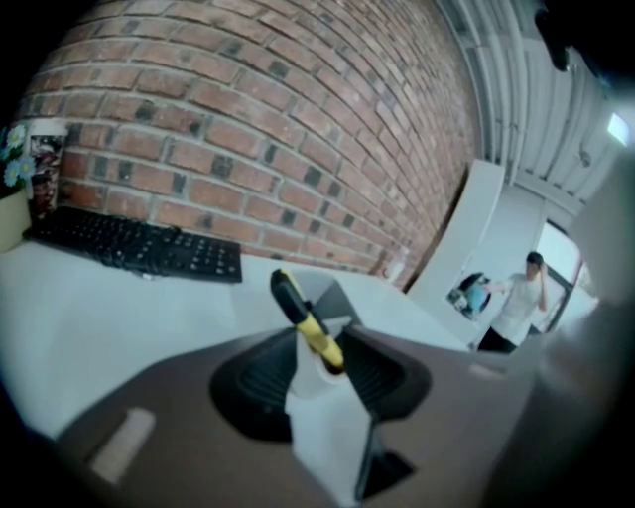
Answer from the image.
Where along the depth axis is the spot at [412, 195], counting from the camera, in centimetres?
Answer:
58.0 centimetres.
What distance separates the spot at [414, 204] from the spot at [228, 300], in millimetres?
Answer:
787 millimetres.
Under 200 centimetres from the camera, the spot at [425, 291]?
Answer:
Yes.
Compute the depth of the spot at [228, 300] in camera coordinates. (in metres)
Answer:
0.192 metres.
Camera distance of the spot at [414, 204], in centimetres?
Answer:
62.2 centimetres.
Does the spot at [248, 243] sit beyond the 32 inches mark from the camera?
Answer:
No.
